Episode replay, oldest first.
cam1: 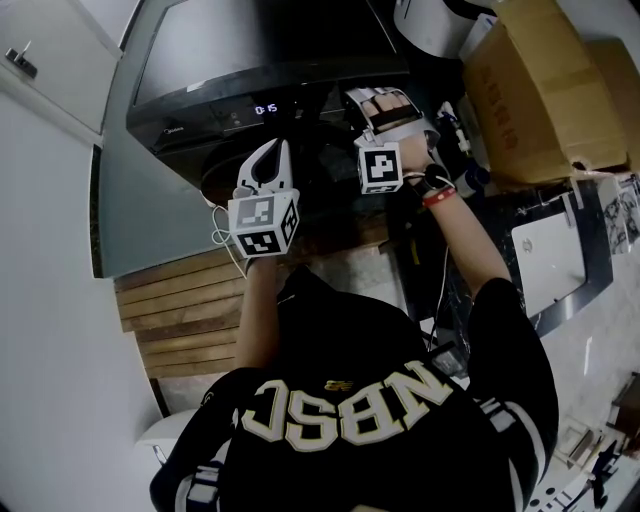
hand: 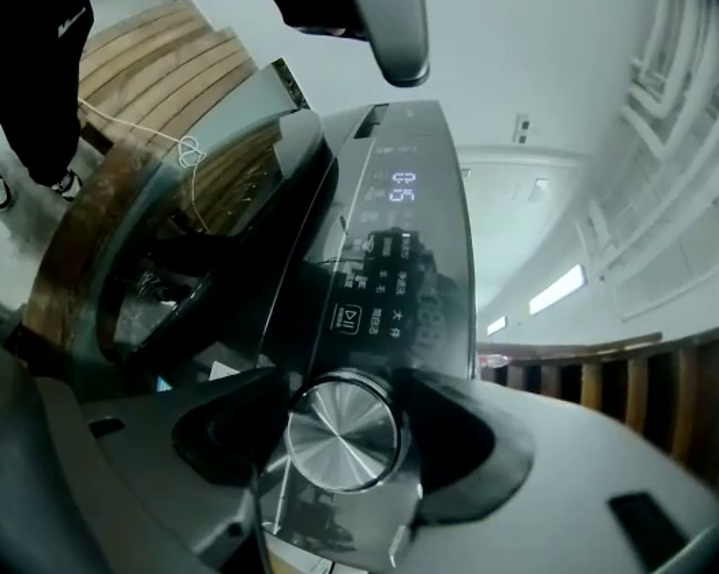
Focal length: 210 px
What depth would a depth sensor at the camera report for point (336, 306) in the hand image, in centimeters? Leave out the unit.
13.0
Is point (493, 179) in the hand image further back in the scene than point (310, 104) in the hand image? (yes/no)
Yes
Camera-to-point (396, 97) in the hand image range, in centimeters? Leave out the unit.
96.5
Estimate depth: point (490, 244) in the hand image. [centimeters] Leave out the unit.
218.8
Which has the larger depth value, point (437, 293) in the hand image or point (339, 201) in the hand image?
point (339, 201) in the hand image
